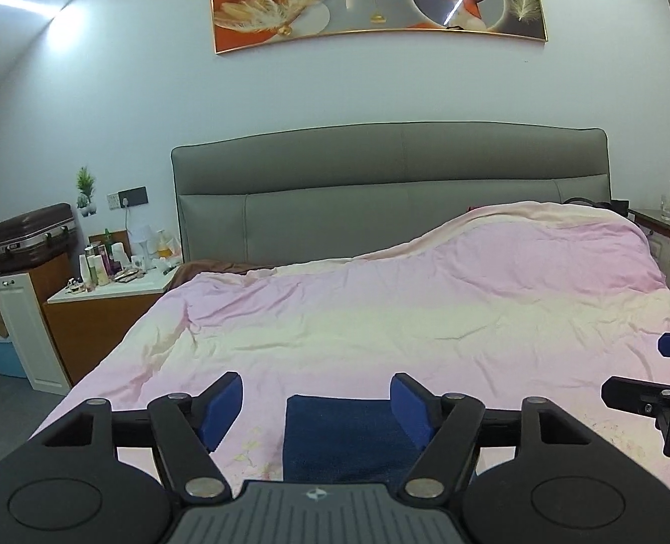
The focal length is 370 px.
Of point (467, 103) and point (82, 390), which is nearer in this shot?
point (82, 390)

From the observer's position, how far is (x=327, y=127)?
4.393 feet

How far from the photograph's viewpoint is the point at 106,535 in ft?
0.129

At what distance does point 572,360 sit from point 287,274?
2.786ft

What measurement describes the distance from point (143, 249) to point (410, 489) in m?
1.711

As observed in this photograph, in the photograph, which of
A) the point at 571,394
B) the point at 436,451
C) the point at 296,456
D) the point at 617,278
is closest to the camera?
the point at 436,451

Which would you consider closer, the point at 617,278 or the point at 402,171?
the point at 617,278

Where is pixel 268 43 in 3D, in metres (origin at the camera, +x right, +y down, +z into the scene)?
(-0.255, -0.923, 1.282)

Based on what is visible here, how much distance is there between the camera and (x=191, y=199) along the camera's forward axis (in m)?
1.400

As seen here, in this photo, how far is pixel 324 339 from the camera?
80.0 centimetres

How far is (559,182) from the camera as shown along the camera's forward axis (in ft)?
4.257

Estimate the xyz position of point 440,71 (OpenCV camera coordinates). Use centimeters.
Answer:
(42.7, -80.1, 129.1)

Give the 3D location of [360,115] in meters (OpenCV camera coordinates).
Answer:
(0.103, -0.614, 1.370)

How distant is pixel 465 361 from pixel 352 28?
4.168 feet

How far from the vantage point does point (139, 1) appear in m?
1.212

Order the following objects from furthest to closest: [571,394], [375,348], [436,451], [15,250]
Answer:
[15,250]
[375,348]
[571,394]
[436,451]

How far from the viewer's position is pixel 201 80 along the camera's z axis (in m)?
1.351

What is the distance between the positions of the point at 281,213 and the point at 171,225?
1.871 ft

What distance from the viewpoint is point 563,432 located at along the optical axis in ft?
0.250

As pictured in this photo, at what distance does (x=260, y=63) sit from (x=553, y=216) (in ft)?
4.119

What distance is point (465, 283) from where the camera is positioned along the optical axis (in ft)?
3.109

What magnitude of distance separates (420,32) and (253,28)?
2.175ft

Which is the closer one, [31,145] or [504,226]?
[504,226]
